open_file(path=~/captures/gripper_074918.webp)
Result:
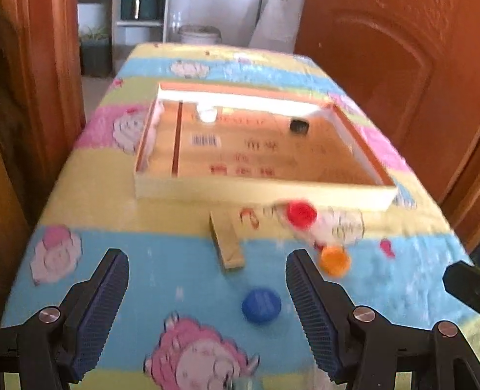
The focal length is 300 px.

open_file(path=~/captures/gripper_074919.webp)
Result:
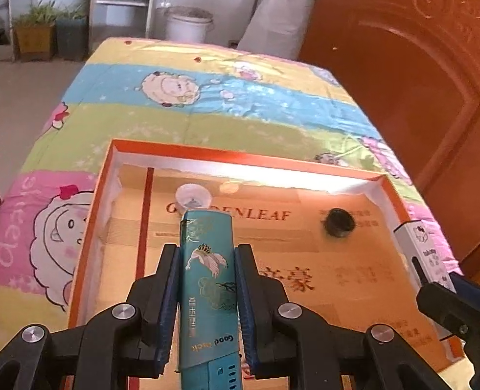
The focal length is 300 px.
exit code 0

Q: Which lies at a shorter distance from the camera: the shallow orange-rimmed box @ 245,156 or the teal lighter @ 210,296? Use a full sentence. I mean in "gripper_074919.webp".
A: Comparing how far the shallow orange-rimmed box @ 245,156 and the teal lighter @ 210,296 are from the camera, the nearer is the teal lighter.
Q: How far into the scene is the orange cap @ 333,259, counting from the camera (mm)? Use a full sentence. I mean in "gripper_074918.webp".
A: Looking through the camera, the orange cap @ 333,259 is about 270 mm away.
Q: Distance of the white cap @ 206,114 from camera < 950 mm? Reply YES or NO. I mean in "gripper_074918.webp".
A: YES.
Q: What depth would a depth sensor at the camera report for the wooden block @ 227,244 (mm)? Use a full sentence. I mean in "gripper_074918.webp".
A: The camera is separated from the wooden block @ 227,244 by 255 mm.
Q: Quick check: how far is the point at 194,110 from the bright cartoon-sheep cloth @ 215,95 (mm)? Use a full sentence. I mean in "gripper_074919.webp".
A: Going straight from the point at 194,110 to the bright cartoon-sheep cloth @ 215,95 covers 56 mm.
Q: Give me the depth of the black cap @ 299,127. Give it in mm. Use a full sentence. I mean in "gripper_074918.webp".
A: The distance between the camera and the black cap @ 299,127 comes out to 440 mm.
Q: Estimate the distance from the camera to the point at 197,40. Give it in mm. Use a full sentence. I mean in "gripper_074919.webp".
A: Along the camera's viewing axis, the point at 197,40 is 1552 mm out.
